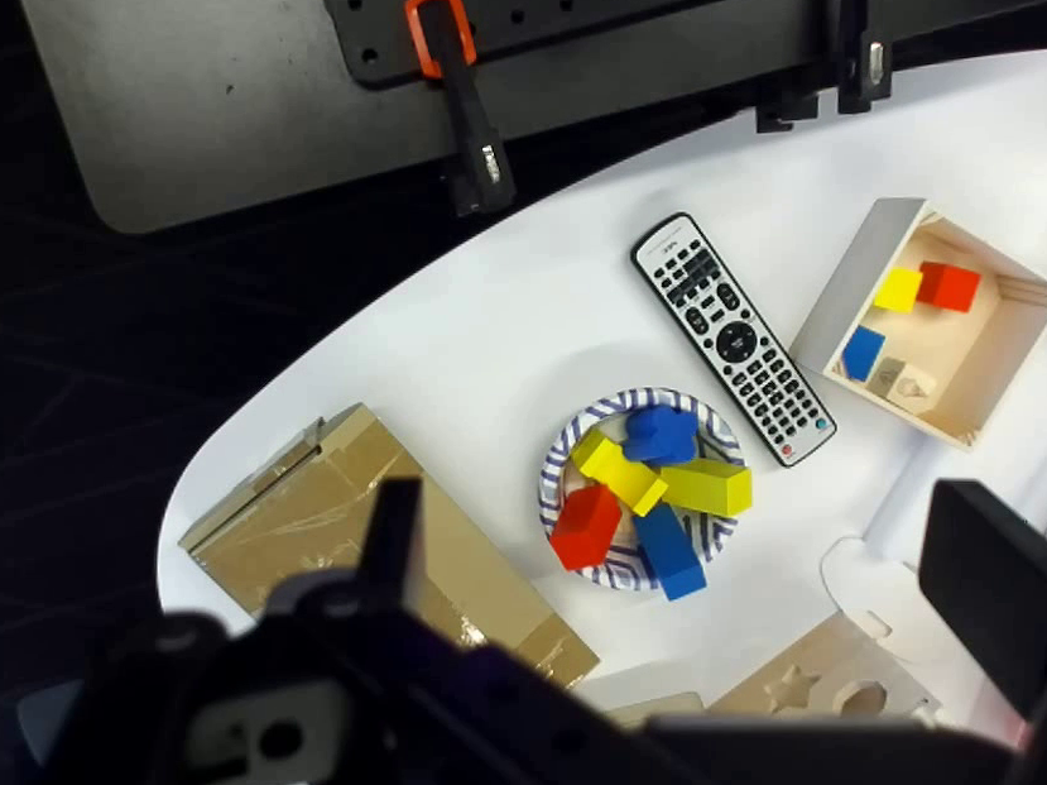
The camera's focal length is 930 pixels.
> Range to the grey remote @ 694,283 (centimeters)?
64.4 centimeters
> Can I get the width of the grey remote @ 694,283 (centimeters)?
5.0 centimeters
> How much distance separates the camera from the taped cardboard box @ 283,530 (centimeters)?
61.3 centimeters
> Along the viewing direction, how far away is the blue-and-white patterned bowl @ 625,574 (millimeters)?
677 millimeters
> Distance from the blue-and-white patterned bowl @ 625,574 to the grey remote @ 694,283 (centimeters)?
21.5 centimeters
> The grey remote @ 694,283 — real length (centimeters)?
20.4 centimeters
